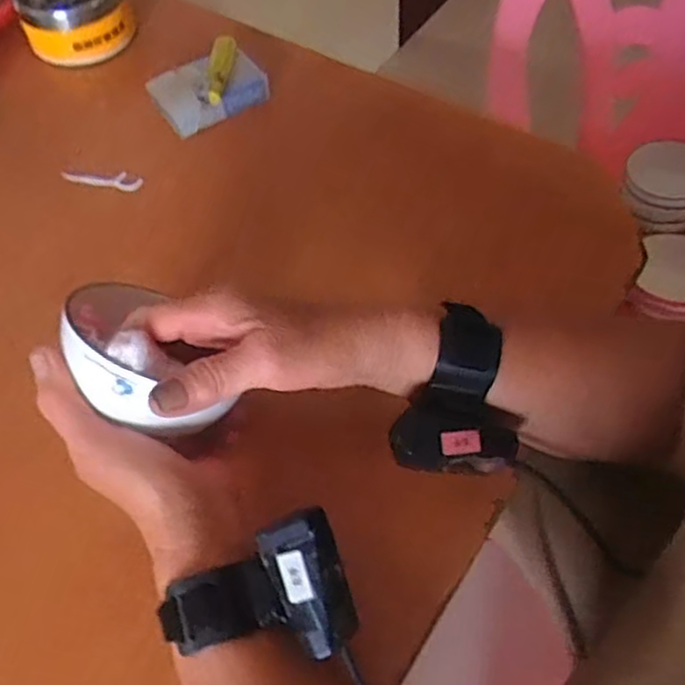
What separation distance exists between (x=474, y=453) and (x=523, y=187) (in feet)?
0.930

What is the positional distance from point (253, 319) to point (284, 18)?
170.2 centimetres

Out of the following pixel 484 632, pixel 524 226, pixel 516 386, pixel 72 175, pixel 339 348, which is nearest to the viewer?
pixel 339 348

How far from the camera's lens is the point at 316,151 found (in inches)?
23.81

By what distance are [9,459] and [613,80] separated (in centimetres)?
90.9

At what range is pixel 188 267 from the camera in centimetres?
56.5

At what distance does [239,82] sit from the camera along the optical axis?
0.639 m

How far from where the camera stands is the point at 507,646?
105.3cm

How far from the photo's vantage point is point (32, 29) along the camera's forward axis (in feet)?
2.219

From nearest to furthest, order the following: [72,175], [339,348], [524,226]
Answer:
[339,348] < [524,226] < [72,175]

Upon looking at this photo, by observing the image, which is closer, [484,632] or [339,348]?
[339,348]

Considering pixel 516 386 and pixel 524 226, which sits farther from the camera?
pixel 524 226

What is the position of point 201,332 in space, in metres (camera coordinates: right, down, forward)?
(-0.074, -0.005, 0.364)

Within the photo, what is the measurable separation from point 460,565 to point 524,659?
2.438ft

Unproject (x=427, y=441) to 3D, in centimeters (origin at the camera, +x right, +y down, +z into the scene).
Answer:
(4.7, 5.5, 37.7)

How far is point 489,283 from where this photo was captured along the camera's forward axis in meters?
0.517

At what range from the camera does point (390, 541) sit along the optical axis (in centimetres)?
43.0

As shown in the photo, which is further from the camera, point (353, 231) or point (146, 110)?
point (146, 110)

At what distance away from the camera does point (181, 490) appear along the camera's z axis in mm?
362

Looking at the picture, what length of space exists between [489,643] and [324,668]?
822 millimetres

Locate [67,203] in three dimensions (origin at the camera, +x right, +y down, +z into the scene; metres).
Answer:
(-0.234, -0.118, 0.602)

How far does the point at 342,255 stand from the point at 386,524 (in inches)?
9.04

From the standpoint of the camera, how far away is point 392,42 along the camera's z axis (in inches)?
78.15
